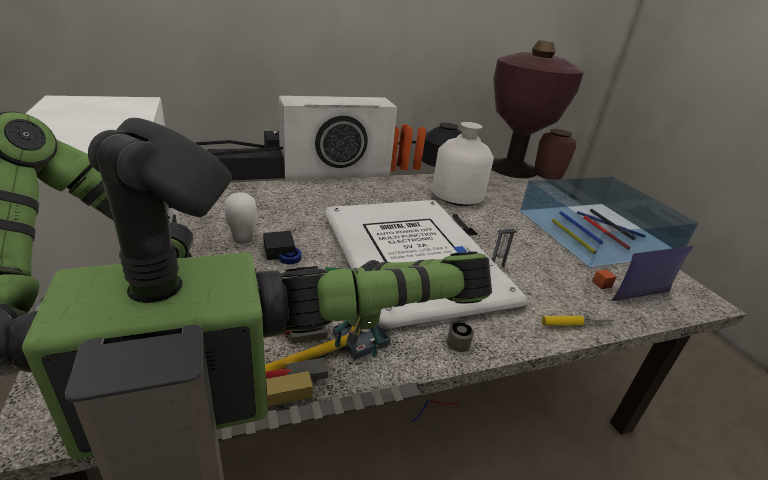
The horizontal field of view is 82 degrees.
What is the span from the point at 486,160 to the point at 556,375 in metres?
1.151

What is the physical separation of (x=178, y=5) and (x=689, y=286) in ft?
8.383

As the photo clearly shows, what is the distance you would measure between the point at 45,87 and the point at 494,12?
95.72 inches

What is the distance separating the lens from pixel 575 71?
216.4 cm

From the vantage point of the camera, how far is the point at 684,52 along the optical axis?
2685 millimetres

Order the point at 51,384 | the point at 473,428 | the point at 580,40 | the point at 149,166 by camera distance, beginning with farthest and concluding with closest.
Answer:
1. the point at 580,40
2. the point at 473,428
3. the point at 51,384
4. the point at 149,166

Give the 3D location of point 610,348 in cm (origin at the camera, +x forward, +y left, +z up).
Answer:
(137.5, -70.4, -33.7)

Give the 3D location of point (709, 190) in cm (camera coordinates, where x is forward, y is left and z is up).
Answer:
(261.8, -192.7, 29.3)

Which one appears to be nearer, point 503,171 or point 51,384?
point 51,384

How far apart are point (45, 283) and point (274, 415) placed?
65.8 cm

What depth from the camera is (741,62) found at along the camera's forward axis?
2.400 metres

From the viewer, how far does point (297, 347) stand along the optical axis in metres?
1.215

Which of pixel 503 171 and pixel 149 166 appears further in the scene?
pixel 503 171

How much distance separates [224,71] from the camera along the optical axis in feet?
7.678

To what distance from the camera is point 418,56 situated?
2.638 m

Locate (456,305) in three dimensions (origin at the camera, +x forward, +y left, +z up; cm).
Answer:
(137.0, -22.5, -20.3)

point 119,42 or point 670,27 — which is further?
point 670,27

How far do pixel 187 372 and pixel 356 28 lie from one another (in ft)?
7.771

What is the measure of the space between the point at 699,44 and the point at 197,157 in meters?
3.121

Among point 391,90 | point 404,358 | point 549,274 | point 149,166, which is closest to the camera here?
point 149,166

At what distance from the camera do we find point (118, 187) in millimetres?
507

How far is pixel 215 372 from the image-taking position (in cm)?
61.9

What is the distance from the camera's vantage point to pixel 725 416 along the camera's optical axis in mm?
2122
